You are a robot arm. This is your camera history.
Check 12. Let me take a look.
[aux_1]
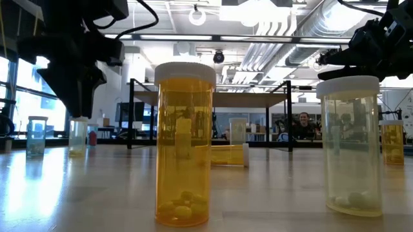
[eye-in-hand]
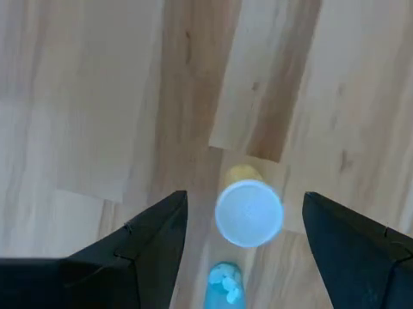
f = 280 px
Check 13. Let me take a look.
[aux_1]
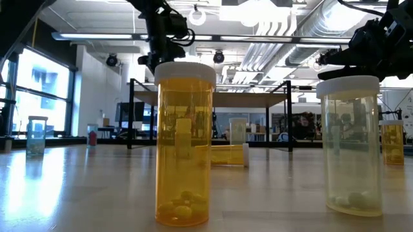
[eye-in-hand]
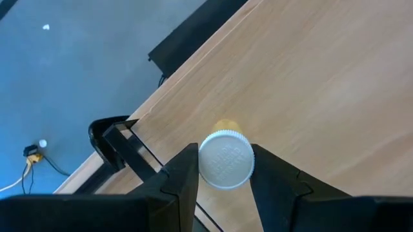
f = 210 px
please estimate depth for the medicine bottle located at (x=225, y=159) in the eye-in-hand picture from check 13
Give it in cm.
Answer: 9.6
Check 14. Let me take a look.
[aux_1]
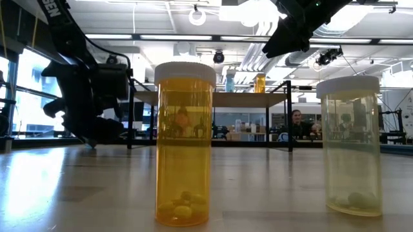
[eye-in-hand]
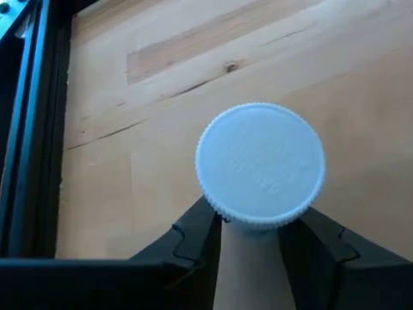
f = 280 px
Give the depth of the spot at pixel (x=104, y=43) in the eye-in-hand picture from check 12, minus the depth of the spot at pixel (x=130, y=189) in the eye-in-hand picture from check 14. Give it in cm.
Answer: 2.6
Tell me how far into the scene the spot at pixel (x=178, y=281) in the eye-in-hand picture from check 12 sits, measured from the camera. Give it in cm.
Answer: 18.3
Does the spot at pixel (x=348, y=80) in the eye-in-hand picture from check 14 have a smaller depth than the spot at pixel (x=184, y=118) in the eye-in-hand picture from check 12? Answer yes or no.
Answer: Yes.
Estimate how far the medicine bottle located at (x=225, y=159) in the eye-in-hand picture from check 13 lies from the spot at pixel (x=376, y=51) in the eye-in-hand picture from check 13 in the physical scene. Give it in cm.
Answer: 13.4
